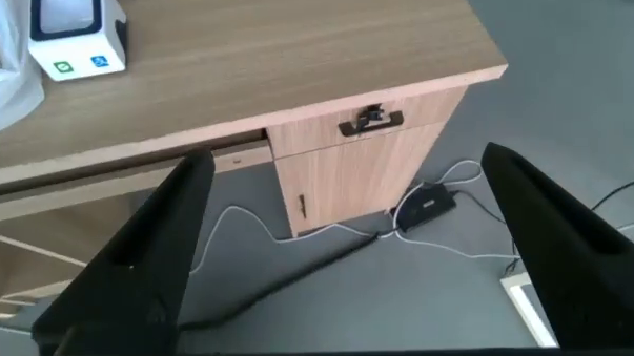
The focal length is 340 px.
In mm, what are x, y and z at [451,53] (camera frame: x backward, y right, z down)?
(-505, 201, -187)

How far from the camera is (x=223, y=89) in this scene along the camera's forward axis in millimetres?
453

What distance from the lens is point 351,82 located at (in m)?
0.471

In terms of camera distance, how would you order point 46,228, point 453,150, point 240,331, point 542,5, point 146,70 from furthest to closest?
1. point 542,5
2. point 453,150
3. point 240,331
4. point 46,228
5. point 146,70

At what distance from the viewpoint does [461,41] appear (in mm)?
516

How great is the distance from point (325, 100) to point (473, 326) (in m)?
0.953

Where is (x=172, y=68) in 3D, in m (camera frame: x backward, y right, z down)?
(-0.462, -0.196, -0.149)

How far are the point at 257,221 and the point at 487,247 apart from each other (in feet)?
2.543

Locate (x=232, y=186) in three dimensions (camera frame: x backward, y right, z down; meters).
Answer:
(-1.114, -0.274, 0.027)

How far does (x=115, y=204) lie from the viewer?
1.047 meters

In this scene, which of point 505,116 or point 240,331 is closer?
point 240,331

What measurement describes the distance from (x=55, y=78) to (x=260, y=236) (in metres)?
0.750

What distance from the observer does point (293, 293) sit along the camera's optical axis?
1.053 m

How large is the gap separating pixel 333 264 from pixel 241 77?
769 mm

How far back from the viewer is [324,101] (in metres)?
0.456

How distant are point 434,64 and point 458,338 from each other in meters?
0.899

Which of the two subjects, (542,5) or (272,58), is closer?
(272,58)

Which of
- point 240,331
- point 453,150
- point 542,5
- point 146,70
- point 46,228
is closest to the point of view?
point 146,70

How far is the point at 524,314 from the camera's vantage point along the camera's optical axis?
1030 millimetres

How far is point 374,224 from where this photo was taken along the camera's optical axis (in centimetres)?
114.8

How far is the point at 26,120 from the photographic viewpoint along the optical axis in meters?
0.420

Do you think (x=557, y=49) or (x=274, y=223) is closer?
(x=274, y=223)

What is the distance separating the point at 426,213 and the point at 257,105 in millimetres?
879
